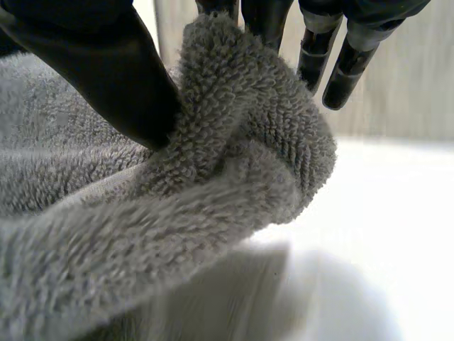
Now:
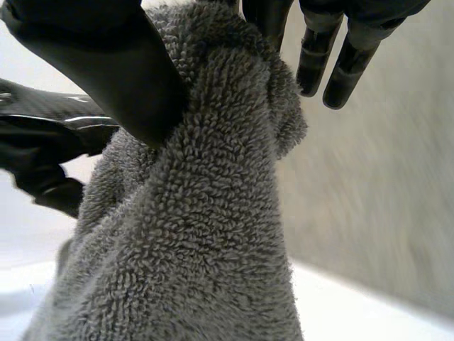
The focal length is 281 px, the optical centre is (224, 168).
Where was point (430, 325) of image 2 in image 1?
[383, 142]
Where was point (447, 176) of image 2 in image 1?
out of view
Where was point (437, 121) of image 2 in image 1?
out of view
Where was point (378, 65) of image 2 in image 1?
out of view
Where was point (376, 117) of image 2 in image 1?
out of view
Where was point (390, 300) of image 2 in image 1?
[348, 134]
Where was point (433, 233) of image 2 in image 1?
[384, 57]
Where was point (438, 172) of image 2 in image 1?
out of view
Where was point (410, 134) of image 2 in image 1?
out of view
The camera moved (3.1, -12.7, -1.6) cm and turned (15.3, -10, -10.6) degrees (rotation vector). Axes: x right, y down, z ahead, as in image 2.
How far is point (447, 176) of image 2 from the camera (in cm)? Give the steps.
In image 1: out of view, so can't triangulate
Depth: about 50.0 cm
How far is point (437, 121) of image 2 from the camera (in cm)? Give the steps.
In image 1: out of view, so can't triangulate
Depth: about 51.1 cm
